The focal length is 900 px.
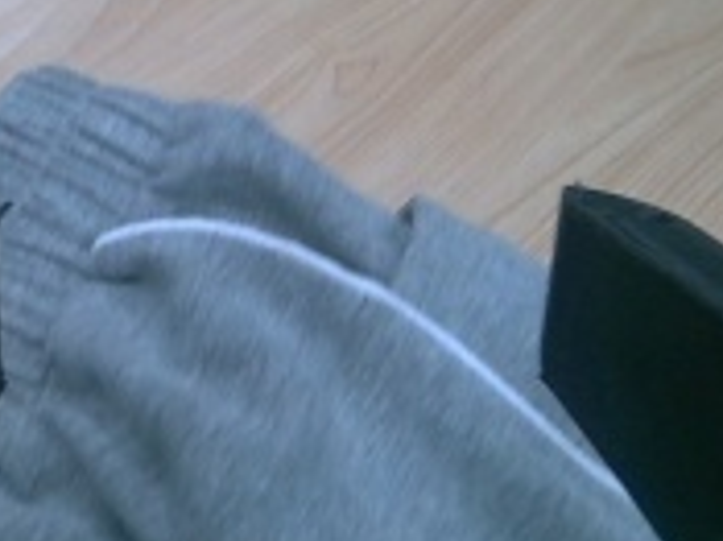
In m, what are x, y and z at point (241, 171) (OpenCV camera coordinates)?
(-0.025, -0.021, 0.186)

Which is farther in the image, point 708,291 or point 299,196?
point 299,196

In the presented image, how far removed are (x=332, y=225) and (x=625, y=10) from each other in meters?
0.192

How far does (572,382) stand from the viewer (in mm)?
107

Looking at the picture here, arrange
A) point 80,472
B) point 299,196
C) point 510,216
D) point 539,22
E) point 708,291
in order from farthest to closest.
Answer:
point 539,22 > point 510,216 > point 299,196 > point 80,472 > point 708,291

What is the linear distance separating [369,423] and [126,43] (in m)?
0.149

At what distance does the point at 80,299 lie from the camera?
0.175 metres

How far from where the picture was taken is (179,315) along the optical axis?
0.170 meters

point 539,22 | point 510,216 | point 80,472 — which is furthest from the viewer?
point 539,22

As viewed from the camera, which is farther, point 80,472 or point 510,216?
point 510,216

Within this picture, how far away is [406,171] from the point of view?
0.877ft

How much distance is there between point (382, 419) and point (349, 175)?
98 mm

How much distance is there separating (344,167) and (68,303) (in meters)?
0.108

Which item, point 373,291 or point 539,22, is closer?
point 373,291

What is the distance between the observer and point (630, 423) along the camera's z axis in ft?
0.318

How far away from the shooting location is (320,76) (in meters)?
0.277

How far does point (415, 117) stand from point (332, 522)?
14.5 centimetres

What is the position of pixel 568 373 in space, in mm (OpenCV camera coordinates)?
(22, 11, 109)

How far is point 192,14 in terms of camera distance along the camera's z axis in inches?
10.91

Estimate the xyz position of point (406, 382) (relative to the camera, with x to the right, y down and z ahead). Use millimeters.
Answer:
(8, 21, 181)

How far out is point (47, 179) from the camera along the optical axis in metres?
0.187

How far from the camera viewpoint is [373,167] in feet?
0.868
